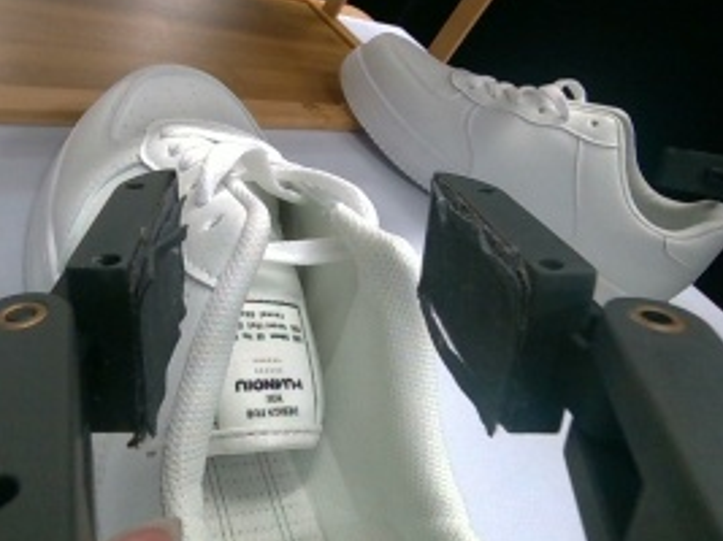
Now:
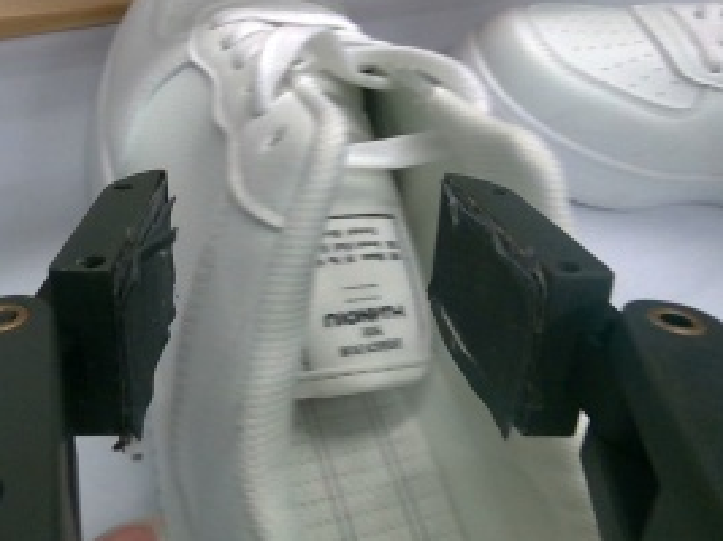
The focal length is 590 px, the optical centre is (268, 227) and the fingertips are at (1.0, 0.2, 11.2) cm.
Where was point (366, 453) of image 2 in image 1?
[261, 514]
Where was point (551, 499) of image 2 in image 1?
out of view
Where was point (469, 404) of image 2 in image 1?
[354, 471]
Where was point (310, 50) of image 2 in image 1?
[243, 163]
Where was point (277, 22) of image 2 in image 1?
[216, 140]
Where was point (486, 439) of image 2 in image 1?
[365, 503]
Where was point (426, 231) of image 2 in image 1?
[324, 321]
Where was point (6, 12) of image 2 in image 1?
out of view
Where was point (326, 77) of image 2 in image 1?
[253, 187]
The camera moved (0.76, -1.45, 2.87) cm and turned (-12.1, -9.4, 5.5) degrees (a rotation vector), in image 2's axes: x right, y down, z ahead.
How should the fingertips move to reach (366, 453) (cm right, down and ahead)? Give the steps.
Match in image 1: (261, 514)
Lens distortion: small
With the camera's turn undone = (261, 514) rotated by (12.1, 9.4, -5.5) degrees = (376, 370)
Shift in y = 370 - 453 = -83 px
Pixels from centre = 370 - 227 = 143 px
Depth = (focal length * move down - pixels from centre * move ahead) / shift = (590 * (-1.45) - 143 * 2.87) / (-83) = (-855.5 - 410.41) / (-83) = -1265.91 / (-83) = 15.3 cm
Right of the camera = (x - centre x) * depth / focal length = (366 - 268) * 15.3 / 590 = 2.5 cm
Down from the camera = (y - centre y) * depth / focal length = (453 - 227) * 15.3 / 590 = 5.9 cm
Offset = (right, down, depth) - fingertips = (2.5, 5.9, 15.3) - (1.0, 0.2, 11.2) = (1.5, 5.7, 4.1) cm
If I closed now, would that point be between the fingertips? no
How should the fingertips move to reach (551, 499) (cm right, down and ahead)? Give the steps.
Match in image 1: out of view, so can't triangulate
Depth by eye: about 11.8 cm
Right of the camera = (x - centre x) * depth / focal length = (551 - 268) * 11.8 / 590 = 5.7 cm
Down from the camera = (y - centre y) * depth / focal length = (499 - 227) * 11.8 / 590 = 5.4 cm
Offset = (right, down, depth) - fingertips = (5.7, 5.4, 11.8) - (1.0, 0.2, 11.2) = (4.7, 5.2, 0.6) cm
If I closed now, would that point be between the fingertips? no
